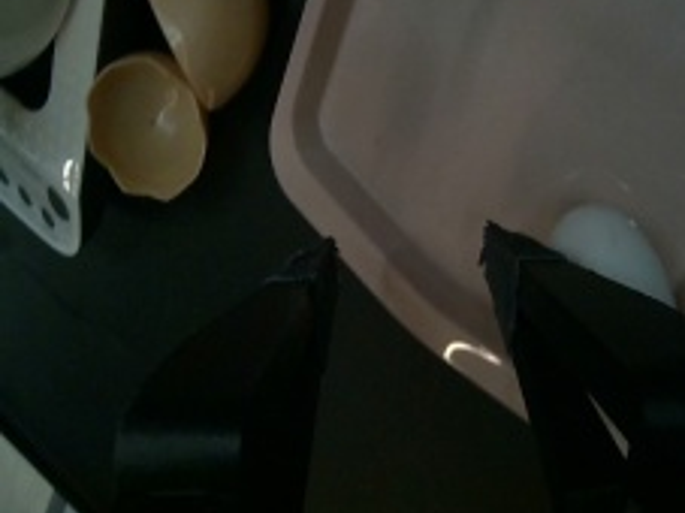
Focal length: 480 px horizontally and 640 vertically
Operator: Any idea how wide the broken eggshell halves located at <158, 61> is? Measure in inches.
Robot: 1.7 in or so.
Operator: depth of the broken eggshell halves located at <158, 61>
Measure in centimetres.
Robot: Looks like 16.3 cm.
